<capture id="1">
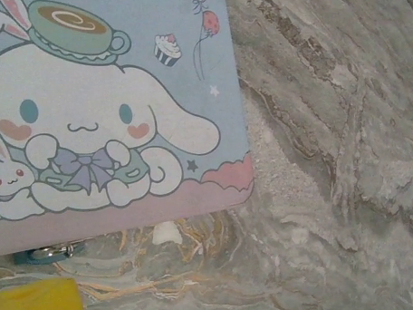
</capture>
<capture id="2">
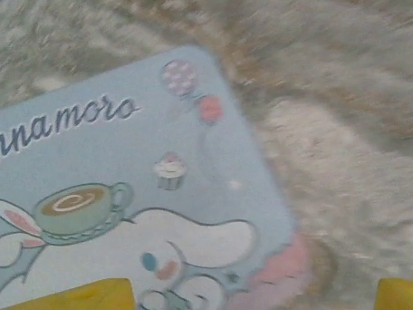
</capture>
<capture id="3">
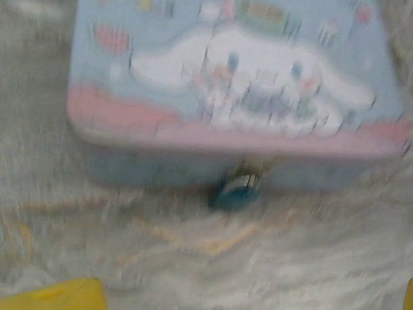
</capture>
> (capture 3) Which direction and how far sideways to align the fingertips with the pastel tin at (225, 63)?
My estimate is 0.5 inches left.
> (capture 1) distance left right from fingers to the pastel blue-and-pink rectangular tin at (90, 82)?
That's 2.5 inches left.
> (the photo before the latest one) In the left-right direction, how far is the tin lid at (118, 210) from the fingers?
That's 2.2 inches left.
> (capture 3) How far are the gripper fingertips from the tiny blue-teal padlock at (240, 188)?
Around 4.1 inches, I'd say.
